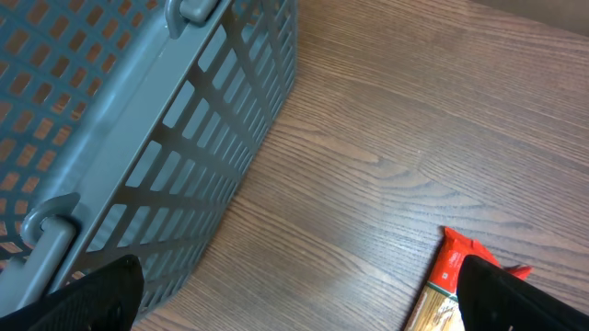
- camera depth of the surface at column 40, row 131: 325 millimeters
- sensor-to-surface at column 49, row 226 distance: 121 millimeters
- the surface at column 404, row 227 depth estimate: 355 millimeters
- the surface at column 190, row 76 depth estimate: 158 millimeters
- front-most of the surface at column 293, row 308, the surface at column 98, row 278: the surface at column 98, row 278
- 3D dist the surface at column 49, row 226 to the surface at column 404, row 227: 331 millimeters
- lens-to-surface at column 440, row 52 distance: 393 millimeters
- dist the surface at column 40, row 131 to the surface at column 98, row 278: 346 millimeters
